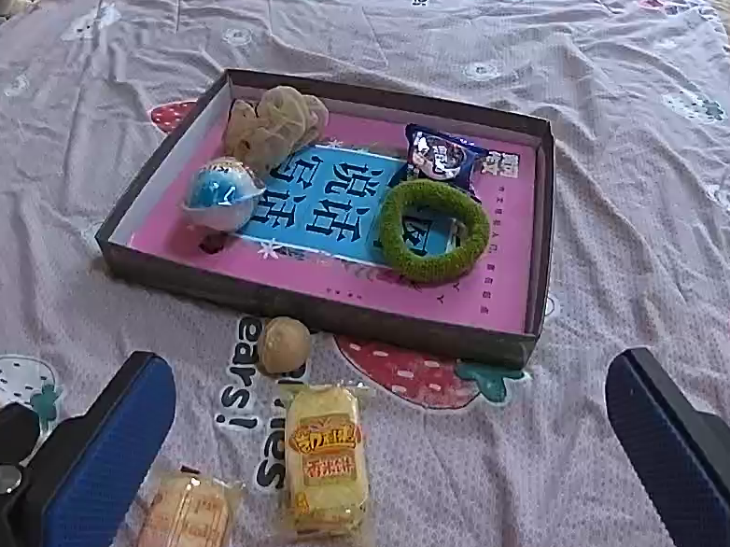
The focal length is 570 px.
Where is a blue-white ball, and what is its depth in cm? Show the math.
Location: (222, 190)
Opposite edges: (206, 228), (239, 162)
Apparent size = √((239 - 206)² + (228 - 162)²) = 74 px
Physical size ≈ 5.1 cm
Distance from the camera = focal length · physical size / apparent size = 570 · 5.1 / 74 = 39.3 cm
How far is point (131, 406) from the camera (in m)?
0.093
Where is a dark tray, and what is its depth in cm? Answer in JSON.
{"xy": [530, 254], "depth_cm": 40.6}
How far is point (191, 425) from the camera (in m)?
0.295
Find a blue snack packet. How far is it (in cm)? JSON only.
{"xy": [442, 153], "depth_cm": 44.8}
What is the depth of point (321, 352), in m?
0.347
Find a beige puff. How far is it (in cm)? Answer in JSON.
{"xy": [273, 116], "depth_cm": 44.8}
